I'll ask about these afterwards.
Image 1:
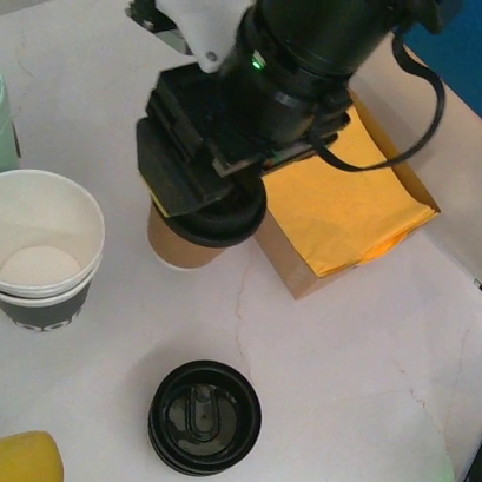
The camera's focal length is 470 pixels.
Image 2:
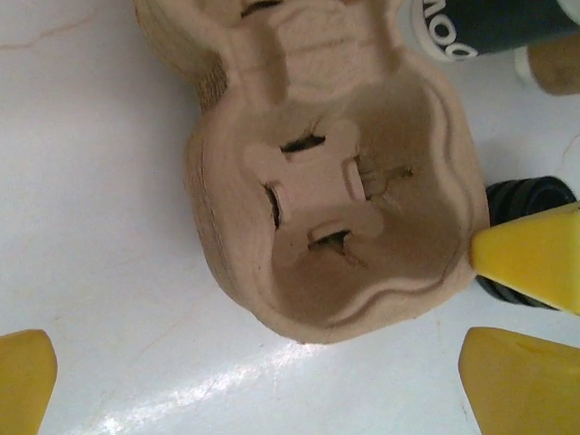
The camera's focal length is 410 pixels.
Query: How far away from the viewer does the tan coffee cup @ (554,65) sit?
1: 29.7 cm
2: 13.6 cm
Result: 1
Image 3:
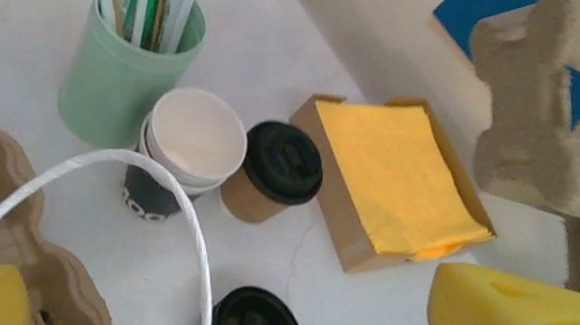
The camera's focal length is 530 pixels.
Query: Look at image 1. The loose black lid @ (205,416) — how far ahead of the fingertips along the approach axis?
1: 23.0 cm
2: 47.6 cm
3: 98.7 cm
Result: 1
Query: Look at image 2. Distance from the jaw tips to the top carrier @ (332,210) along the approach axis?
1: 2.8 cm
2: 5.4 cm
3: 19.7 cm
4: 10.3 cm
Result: 4
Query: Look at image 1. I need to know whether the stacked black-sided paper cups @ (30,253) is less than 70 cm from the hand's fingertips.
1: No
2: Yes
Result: 2
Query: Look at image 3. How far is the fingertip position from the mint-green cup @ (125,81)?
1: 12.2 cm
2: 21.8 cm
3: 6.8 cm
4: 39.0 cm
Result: 4
